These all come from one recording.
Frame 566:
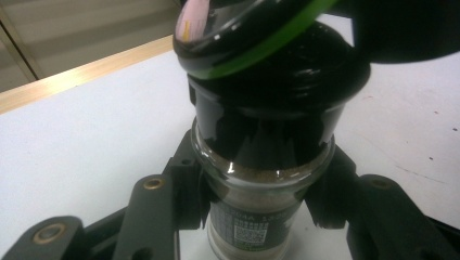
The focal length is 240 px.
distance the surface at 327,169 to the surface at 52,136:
210 mm
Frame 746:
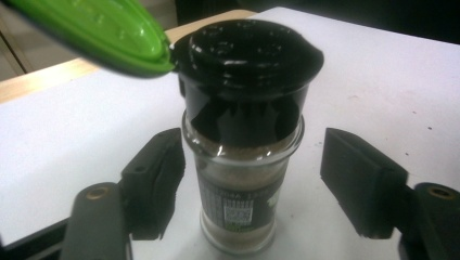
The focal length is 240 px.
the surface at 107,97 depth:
230 mm
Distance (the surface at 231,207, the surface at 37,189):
144 mm
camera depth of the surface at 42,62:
1140 mm
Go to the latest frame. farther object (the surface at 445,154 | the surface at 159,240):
the surface at 445,154
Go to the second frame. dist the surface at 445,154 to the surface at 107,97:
291 mm
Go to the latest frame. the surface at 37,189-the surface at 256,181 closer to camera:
the surface at 256,181
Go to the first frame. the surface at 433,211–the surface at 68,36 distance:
1460 mm
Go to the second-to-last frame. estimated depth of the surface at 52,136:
190 mm
